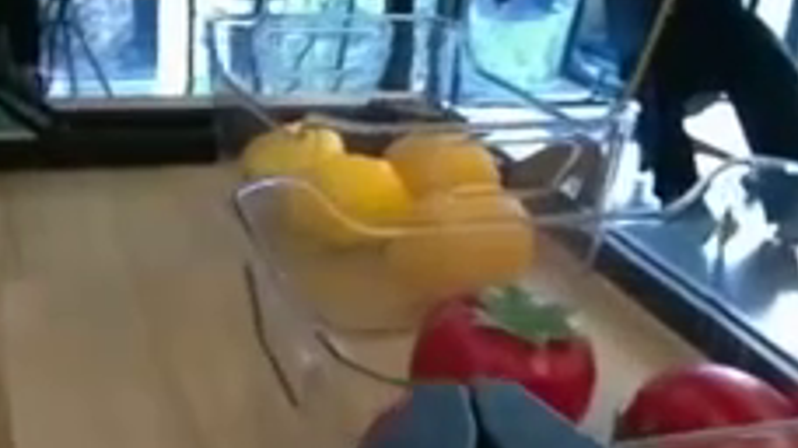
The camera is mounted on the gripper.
Q1. Wiping the photo from its right edge toward its left edge, which gets reached sooner, the tomato at pixel x=502, y=334 or the lemon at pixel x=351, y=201?
A1. the tomato

Q2. Which side of the tomato at pixel x=502, y=334 is the inner side, facing the lemon, in the image, left or right?
A2. left

Q3. In standard image coordinates, where y grows downward, which of the tomato at pixel x=502, y=334 or the lemon has the larger y value?
A3. the tomato

